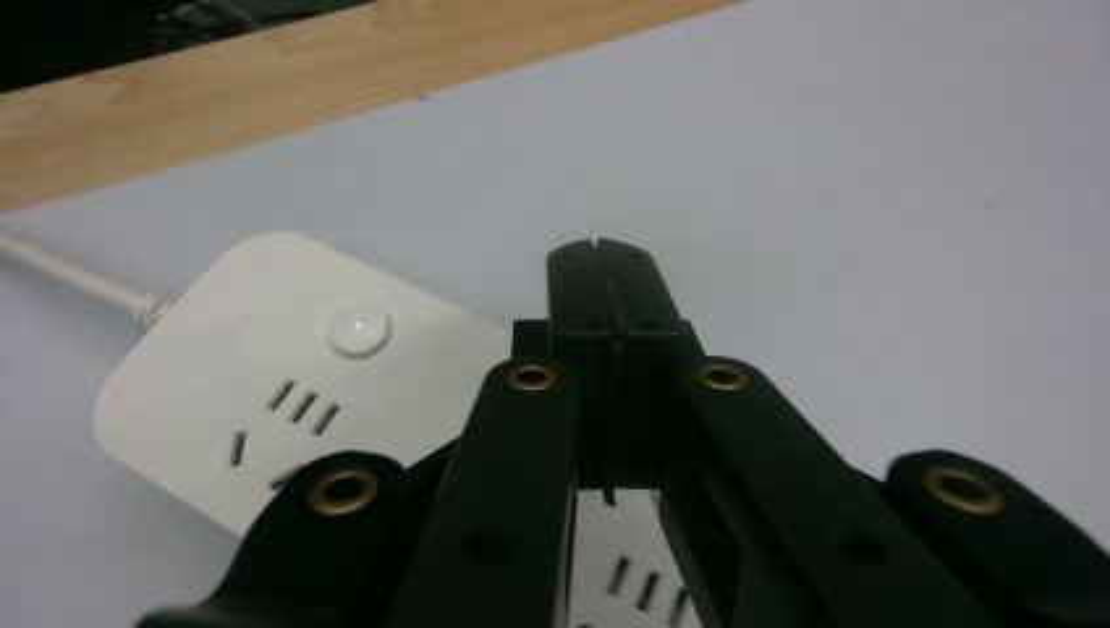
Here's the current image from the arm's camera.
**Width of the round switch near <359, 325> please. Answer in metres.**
0.015 m

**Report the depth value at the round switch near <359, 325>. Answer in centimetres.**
13.7 cm

